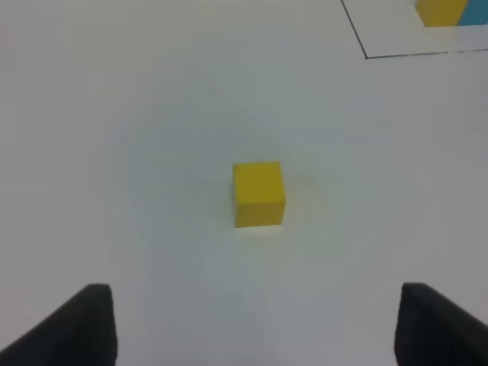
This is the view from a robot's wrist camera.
the small yellow cube @ (259, 194) measured width:
4.1cm
camera depth of the small yellow cube @ (259, 194):
36.2cm
